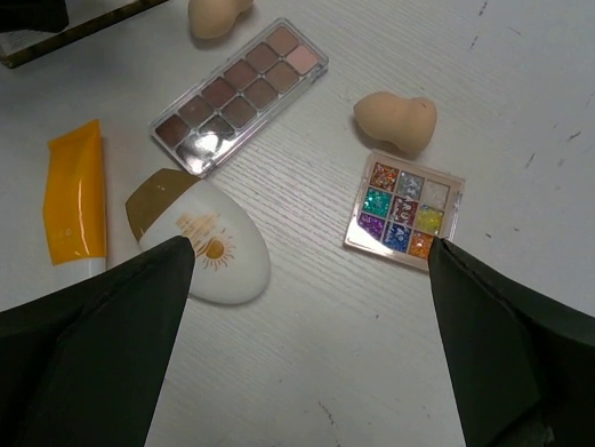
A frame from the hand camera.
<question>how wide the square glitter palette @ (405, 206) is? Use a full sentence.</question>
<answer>The real width of the square glitter palette @ (405, 206) is roughly 7.1 centimeters.</answer>
